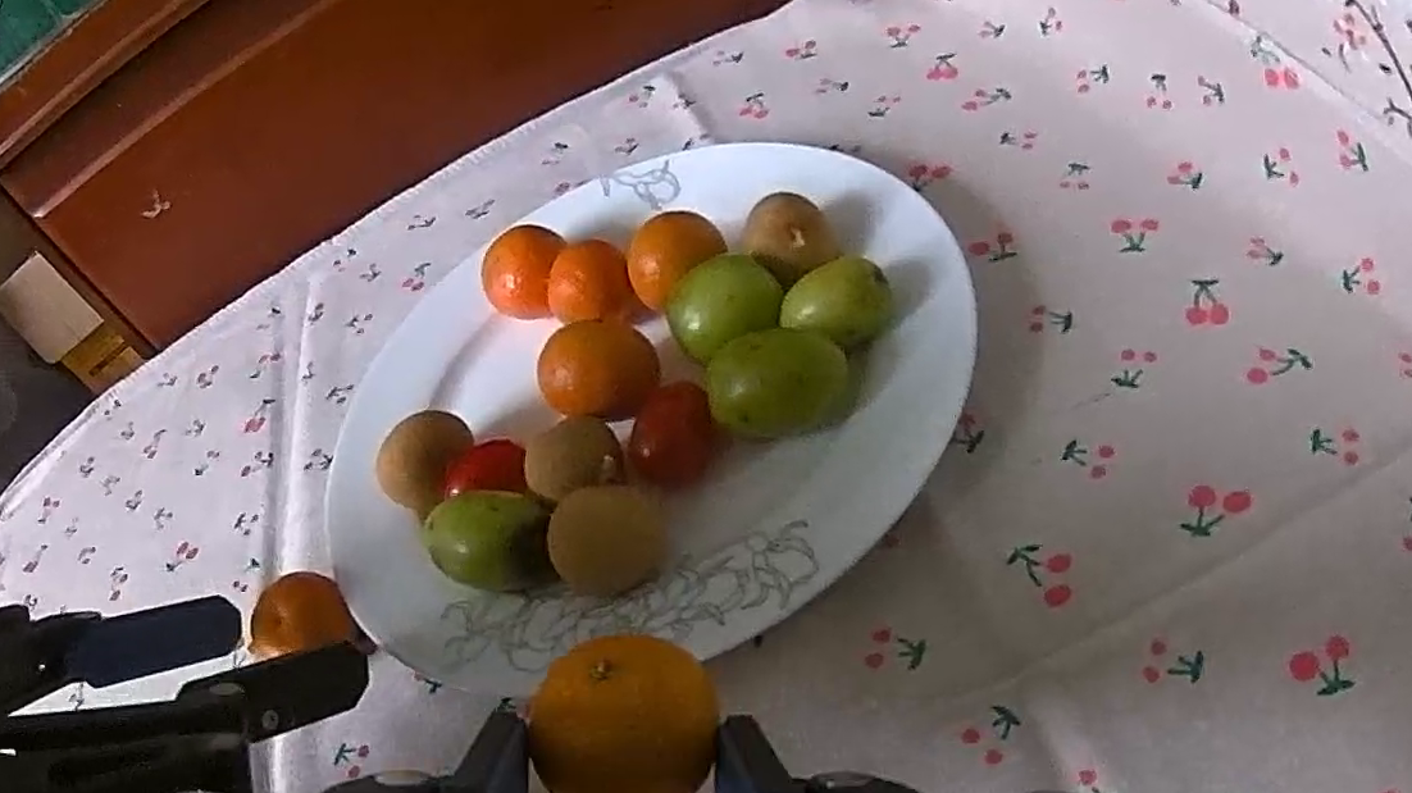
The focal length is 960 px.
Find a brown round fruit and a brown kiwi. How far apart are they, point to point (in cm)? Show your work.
Brown round fruit: at (568, 457), depth ≈ 24.1 cm
Brown kiwi: at (411, 464), depth ≈ 27.0 cm
Gap across the image ≈ 4.6 cm
Depth gap = 27.0 - 24.1 = 2.9 cm
Distance = √(gap across the image² + depth gap²) = √(4.6² + 2.9²) = 5.4 cm
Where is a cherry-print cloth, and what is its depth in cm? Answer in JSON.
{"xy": [1272, 550], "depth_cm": 16.6}
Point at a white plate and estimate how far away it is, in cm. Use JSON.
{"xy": [782, 515], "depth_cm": 22.3}
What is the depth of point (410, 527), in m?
0.277
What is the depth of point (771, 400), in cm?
22.7
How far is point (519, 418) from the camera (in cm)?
29.1
